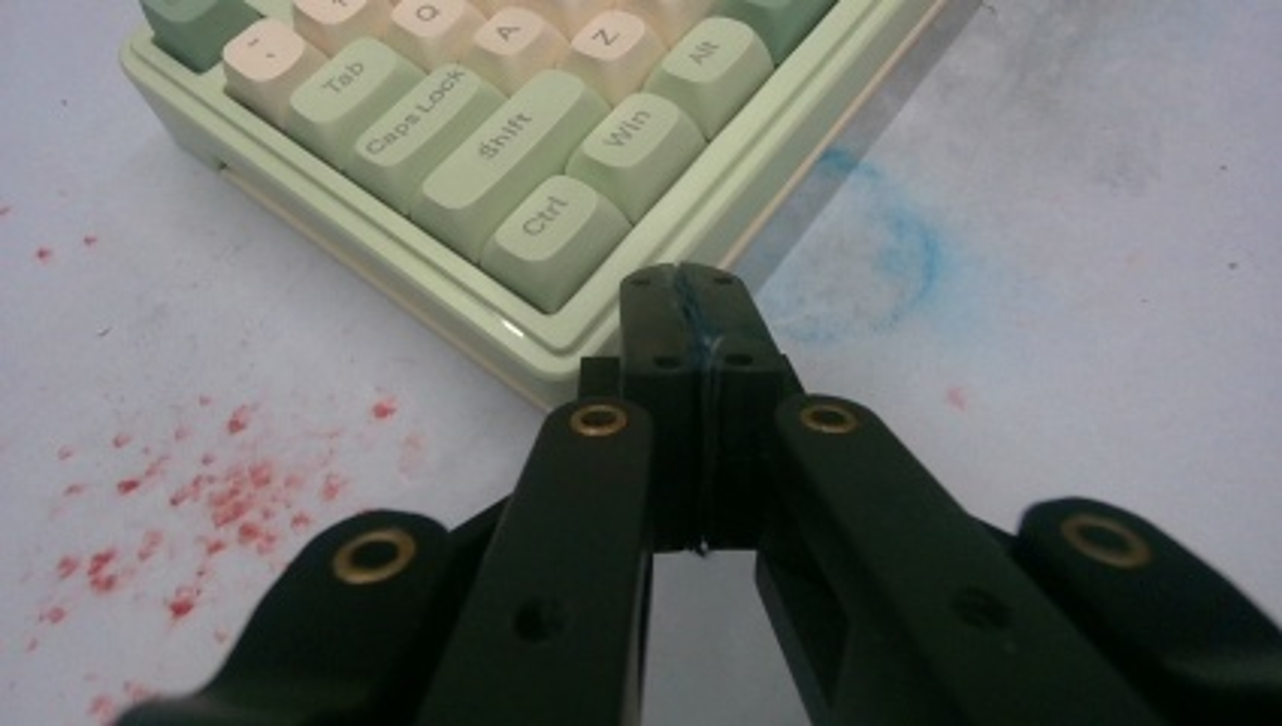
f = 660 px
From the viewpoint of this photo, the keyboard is 11.8 cm away.
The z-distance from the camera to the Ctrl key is 11.2 cm.
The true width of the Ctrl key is 2.3 cm.
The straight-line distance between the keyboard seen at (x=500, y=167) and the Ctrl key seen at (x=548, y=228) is 1.6 cm.
